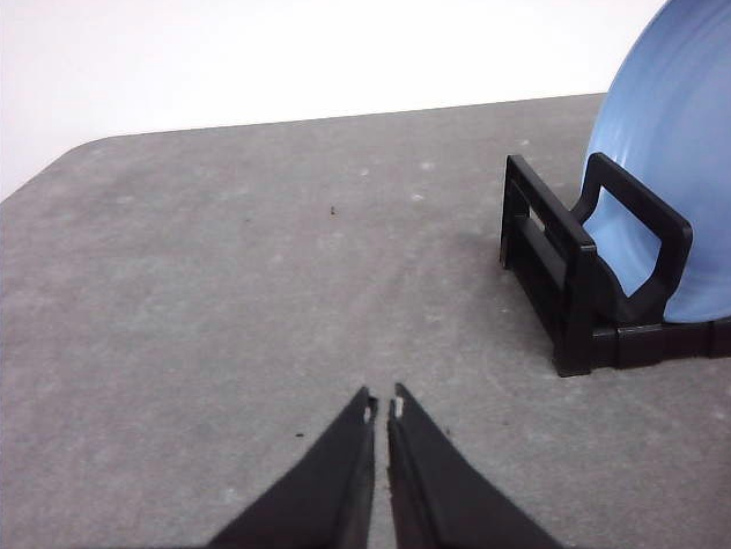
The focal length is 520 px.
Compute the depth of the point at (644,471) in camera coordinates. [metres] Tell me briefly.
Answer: Close to 0.226 m.
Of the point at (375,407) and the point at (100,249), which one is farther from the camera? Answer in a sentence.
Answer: I'd go with the point at (100,249).
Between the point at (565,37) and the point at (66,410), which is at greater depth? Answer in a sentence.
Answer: The point at (565,37), it's more distant.
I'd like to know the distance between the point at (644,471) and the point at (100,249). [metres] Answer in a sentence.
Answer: They're about 0.424 m apart.
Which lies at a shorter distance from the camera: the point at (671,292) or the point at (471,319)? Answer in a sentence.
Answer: The point at (671,292) sits closer.
